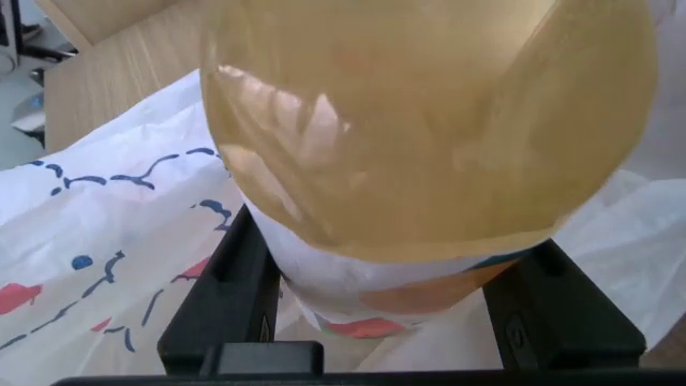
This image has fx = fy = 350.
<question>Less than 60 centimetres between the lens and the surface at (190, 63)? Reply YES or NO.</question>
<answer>YES</answer>
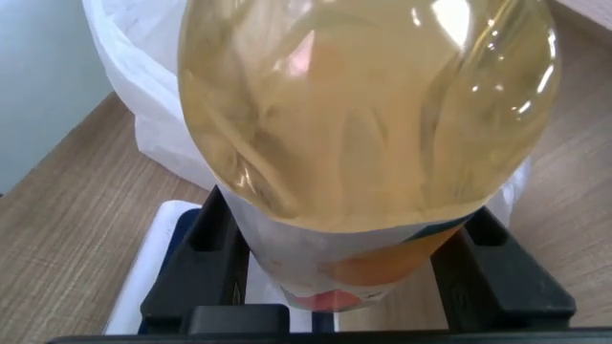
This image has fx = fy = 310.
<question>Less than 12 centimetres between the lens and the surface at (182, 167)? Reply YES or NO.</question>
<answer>NO</answer>
